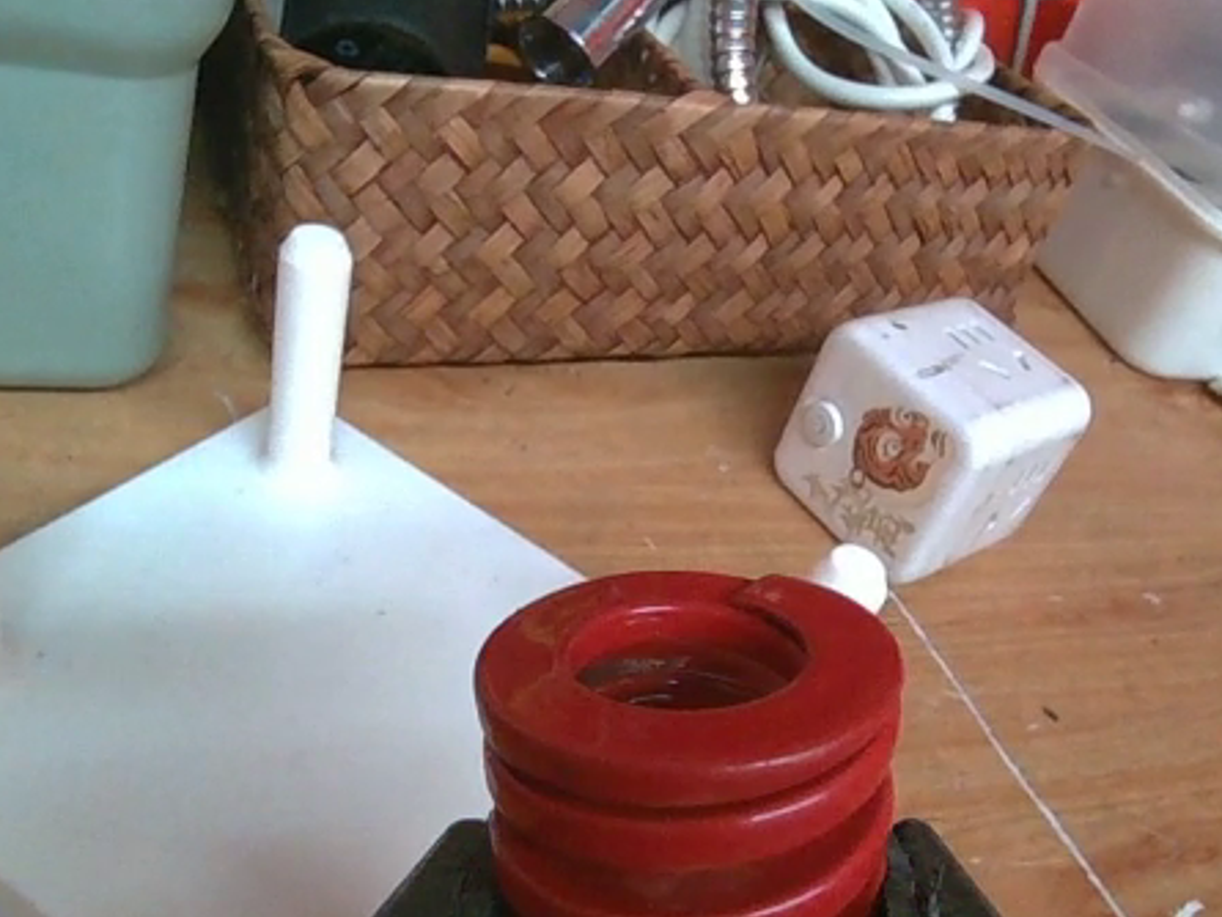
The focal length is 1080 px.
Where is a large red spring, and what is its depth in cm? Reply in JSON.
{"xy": [687, 728], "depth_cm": 6.8}
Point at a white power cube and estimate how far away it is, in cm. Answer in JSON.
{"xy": [932, 426], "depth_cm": 26.8}
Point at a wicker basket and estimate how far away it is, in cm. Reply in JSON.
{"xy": [632, 215], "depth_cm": 29.1}
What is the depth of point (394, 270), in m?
0.273
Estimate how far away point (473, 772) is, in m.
0.199
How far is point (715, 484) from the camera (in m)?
0.307
